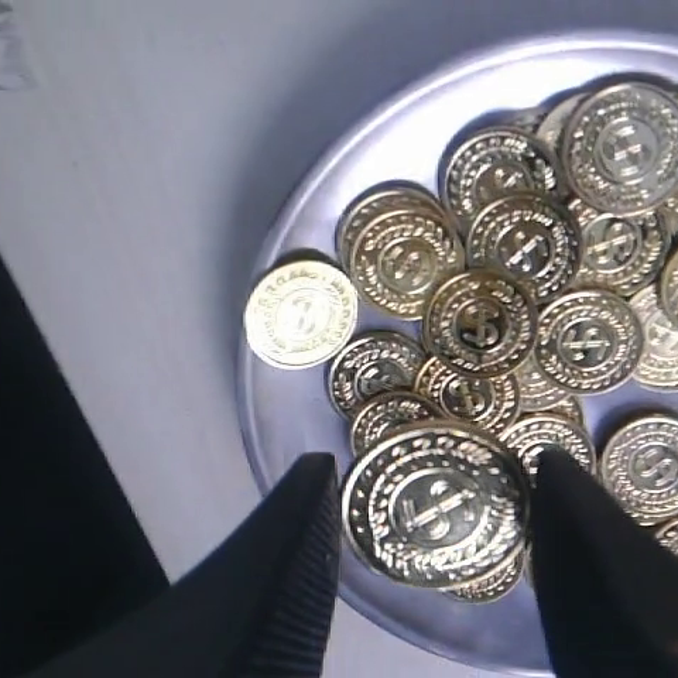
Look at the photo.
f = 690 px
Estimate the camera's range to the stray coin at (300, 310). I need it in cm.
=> 20.3cm
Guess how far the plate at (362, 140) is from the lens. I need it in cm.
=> 18.6cm
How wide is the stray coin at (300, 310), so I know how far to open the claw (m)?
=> 0.032m
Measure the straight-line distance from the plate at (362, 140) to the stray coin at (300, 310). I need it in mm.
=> 52mm
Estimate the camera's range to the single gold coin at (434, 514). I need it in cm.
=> 11.5cm
